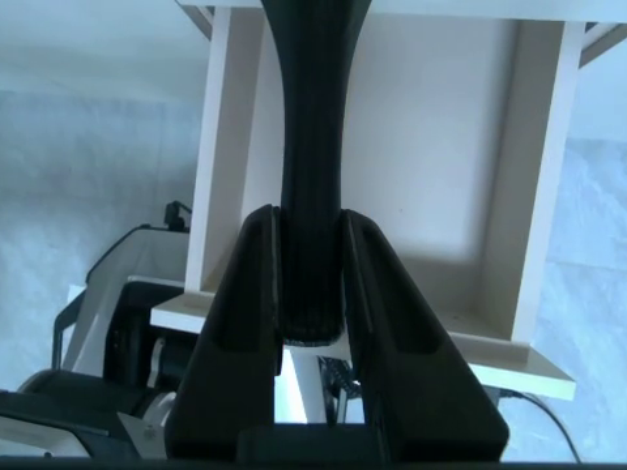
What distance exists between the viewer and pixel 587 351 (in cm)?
95.0

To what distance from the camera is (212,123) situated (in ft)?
1.477

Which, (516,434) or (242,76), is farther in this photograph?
(516,434)

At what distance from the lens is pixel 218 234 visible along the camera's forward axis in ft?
1.631

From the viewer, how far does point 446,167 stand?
58.3 centimetres

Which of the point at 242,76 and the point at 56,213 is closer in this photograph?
the point at 242,76

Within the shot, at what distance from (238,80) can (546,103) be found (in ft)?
1.069

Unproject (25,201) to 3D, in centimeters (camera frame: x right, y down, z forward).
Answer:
(-76.6, -8.9, 107.0)

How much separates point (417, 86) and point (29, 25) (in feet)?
1.527

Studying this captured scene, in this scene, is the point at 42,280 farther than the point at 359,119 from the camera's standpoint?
Yes

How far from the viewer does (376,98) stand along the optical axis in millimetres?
589

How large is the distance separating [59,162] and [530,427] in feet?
4.181

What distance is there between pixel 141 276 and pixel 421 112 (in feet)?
1.782

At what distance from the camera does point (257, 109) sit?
1.903 feet

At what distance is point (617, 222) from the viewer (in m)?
0.918

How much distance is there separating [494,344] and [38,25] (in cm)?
56.5

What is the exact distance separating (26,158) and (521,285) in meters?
1.165

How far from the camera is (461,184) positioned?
0.582 m

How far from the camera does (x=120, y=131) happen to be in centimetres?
102.3

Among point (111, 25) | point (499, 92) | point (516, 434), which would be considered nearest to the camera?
point (111, 25)

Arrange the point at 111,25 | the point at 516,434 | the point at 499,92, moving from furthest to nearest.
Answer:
1. the point at 516,434
2. the point at 499,92
3. the point at 111,25

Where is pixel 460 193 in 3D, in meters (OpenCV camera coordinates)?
(0.192, -0.054, 0.582)

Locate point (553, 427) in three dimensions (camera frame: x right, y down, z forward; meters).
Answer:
(0.505, 0.409, 0.946)
